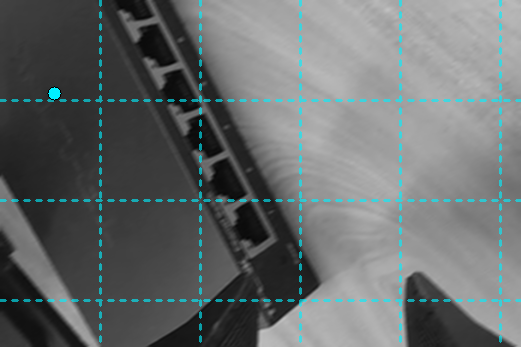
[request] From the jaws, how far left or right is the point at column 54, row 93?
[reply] Left by 8.7 centimeters
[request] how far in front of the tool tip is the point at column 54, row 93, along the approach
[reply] 7.1 centimeters
